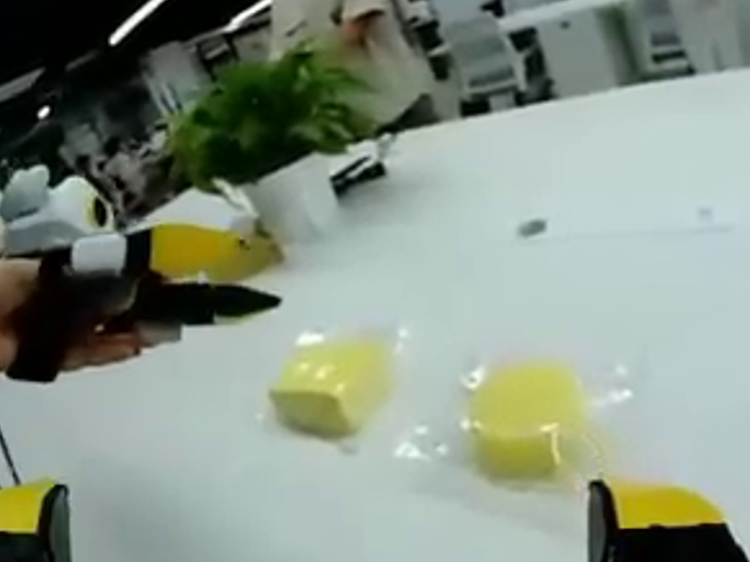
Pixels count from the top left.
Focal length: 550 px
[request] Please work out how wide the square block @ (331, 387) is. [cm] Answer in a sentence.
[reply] I'd estimate 10.2 centimetres.
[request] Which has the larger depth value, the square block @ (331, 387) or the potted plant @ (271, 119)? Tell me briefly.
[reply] Farther: the potted plant
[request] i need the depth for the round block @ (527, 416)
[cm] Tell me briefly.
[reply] 31.1 centimetres or so.
